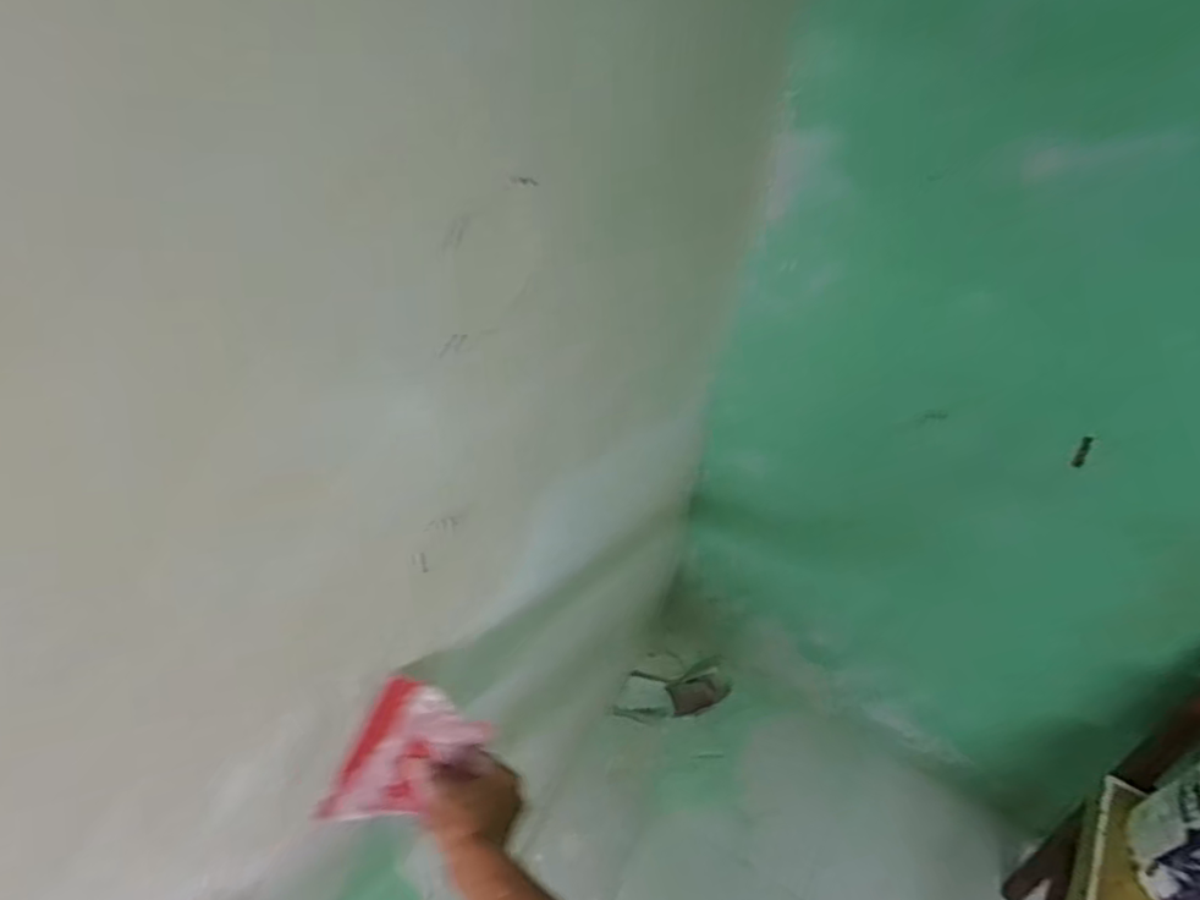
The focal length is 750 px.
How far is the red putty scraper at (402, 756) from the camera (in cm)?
62.7
